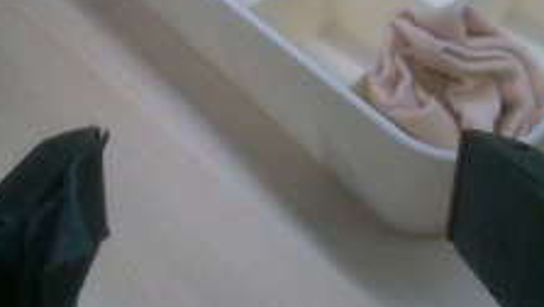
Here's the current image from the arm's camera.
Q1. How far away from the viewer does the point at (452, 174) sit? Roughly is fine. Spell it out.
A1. One hundred fifty-three millimetres

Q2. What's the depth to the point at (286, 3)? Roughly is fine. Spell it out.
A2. Two hundred thirty-five millimetres

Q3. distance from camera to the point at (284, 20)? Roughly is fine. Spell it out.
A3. Two hundred forty-two millimetres

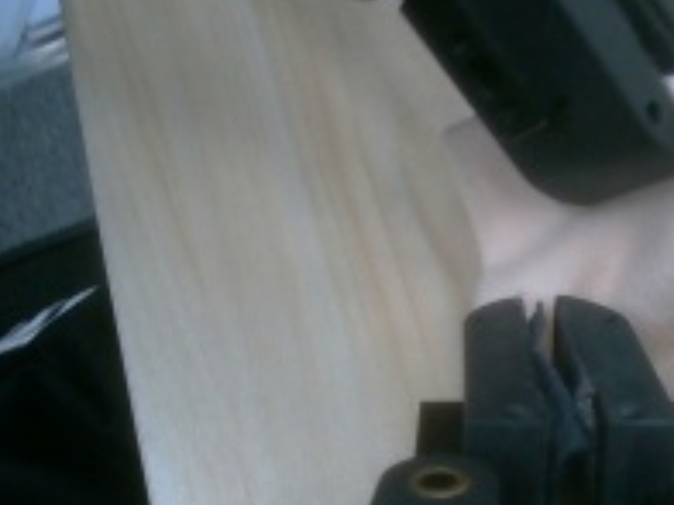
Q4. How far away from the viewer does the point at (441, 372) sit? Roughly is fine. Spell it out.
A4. One hundred twenty-five millimetres

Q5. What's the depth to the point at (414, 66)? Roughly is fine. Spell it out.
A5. One hundred sixty-two millimetres

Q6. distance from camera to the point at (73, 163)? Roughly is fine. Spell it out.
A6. One thousand thirty-eight millimetres

